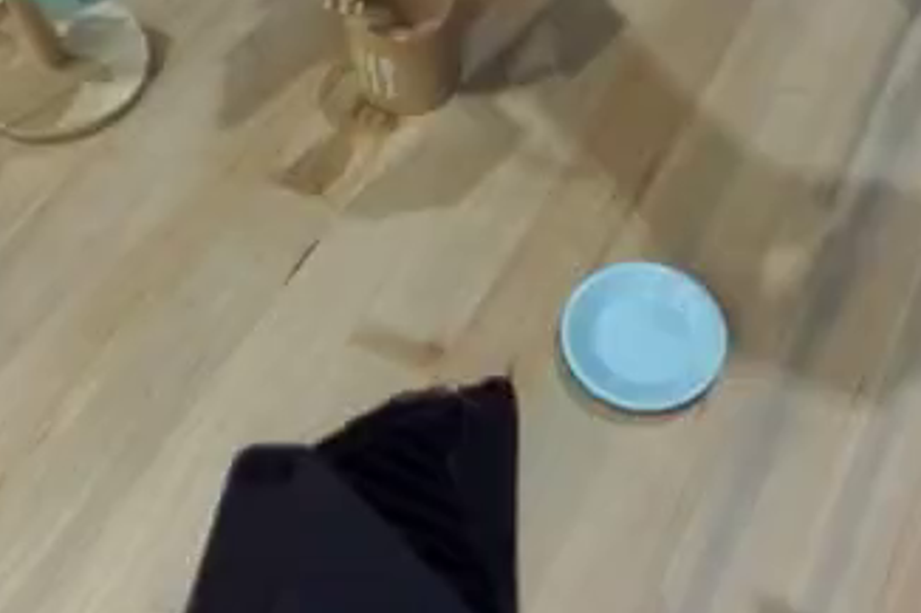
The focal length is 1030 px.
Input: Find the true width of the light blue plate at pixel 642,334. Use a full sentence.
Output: The real-world width of the light blue plate at pixel 642,334 is close to 0.080 m.
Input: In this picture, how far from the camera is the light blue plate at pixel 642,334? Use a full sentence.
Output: The camera is separated from the light blue plate at pixel 642,334 by 0.499 m.
